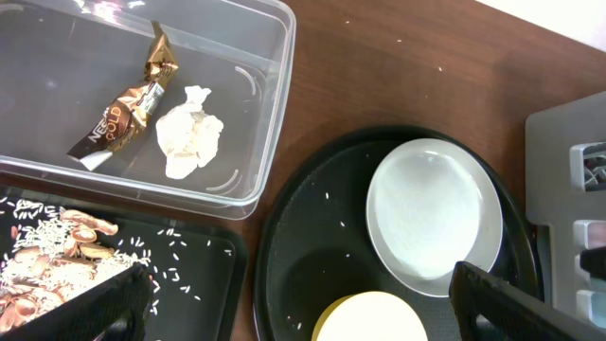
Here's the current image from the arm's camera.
### Test item: indicate whether the black tray at pixel [318, 263] is located left or right of the gripper.
(A) right
(B) left
(A) right

### Check whether the gold wrapper sits less than 20 cm away from the jaw tips.
(A) Yes
(B) No
(B) No

### How far does the TCP still need to travel forward to reach the level of the black tray at pixel [318, 263]?
(A) 10 cm
(B) 6 cm
(C) 19 cm
(C) 19 cm

